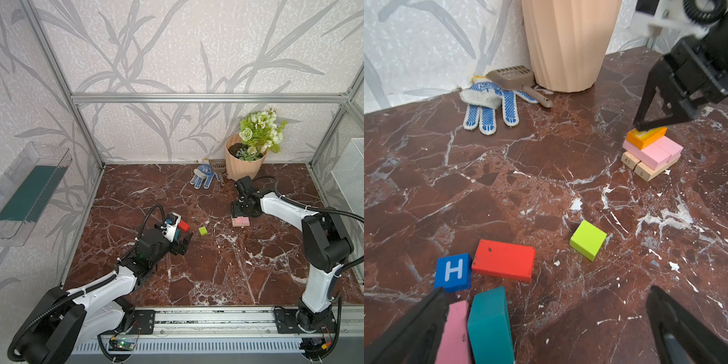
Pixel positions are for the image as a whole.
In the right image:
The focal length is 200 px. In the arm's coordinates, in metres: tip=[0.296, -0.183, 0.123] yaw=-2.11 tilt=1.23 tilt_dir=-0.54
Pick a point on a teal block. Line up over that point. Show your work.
Teal block: pixel (490, 325)
Going straight down, the gripper lands at: (543, 341)
Error right in the picture ≈ -0.042 m
Error up in the picture ≈ 0.008 m
Picture right, in the arm's axes = (cos(yaw), sin(yaw)) = (cos(-2.11), sin(-2.11)) = (-0.513, -0.858)
Picture up, in the arm's axes = (-sin(yaw), cos(yaw)) = (0.858, -0.513)
Move = error right × picture right + error up × picture up = -0.042 × (-0.513, -0.858) + 0.008 × (0.858, -0.513) = (0.028, 0.032) m
New position = tip + move = (0.296, -0.183) + (0.028, 0.032) = (0.324, -0.151) m
Distance to move = √(0.028² + 0.032²) = 0.043 m
Lined up to begin with (within 0.02 m)? 0.043 ≥ 0.02, so no
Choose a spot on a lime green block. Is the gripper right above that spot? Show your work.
Lime green block: pixel (587, 240)
Going straight down, the gripper lands at: (543, 341)
Error right in the picture ≈ 0.049 m
Error up in the picture ≈ 0.082 m
Picture right, in the arm's axes = (cos(yaw), sin(yaw)) = (cos(-2.11), sin(-2.11)) = (-0.513, -0.858)
Picture up, in the arm's axes = (-sin(yaw), cos(yaw)) = (0.858, -0.513)
Move = error right × picture right + error up × picture up = 0.049 × (-0.513, -0.858) + 0.082 × (0.858, -0.513) = (0.045, -0.084) m
New position = tip + move = (0.296, -0.183) + (0.045, -0.084) = (0.341, -0.267) m
Distance to move = √(0.045² + (-0.084)²) = 0.095 m
Lined up (within 0.02 m)? 0.095 ≥ 0.02, so no
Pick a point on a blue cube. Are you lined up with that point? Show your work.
Blue cube: pixel (452, 270)
Going straight down, the gripper lands at: (543, 341)
Error right in the picture ≈ -0.088 m
Error up in the picture ≈ 0.052 m
Picture right, in the arm's axes = (cos(yaw), sin(yaw)) = (cos(-2.11), sin(-2.11)) = (-0.513, -0.858)
Picture up, in the arm's axes = (-sin(yaw), cos(yaw)) = (0.858, -0.513)
Move = error right × picture right + error up × picture up = -0.088 × (-0.513, -0.858) + 0.052 × (0.858, -0.513) = (0.090, 0.049) m
New position = tip + move = (0.296, -0.183) + (0.090, 0.049) = (0.386, -0.134) m
Distance to move = √(0.090² + 0.049²) = 0.102 m
Lined up (within 0.02 m)? 0.102 ≥ 0.02, so no
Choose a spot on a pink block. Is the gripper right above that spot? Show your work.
Pink block: pixel (455, 334)
Going straight down, the gripper lands at: (543, 341)
Error right in the picture ≈ -0.072 m
Error up in the picture ≈ 0.004 m
Picture right, in the arm's axes = (cos(yaw), sin(yaw)) = (cos(-2.11), sin(-2.11)) = (-0.513, -0.858)
Picture up, in the arm's axes = (-sin(yaw), cos(yaw)) = (0.858, -0.513)
Move = error right × picture right + error up × picture up = -0.072 × (-0.513, -0.858) + 0.004 × (0.858, -0.513) = (0.040, 0.060) m
New position = tip + move = (0.296, -0.183) + (0.040, 0.060) = (0.336, -0.123) m
Distance to move = √(0.040² + 0.060²) = 0.072 m
Lined up (within 0.02 m)? 0.072 ≥ 0.02, so no
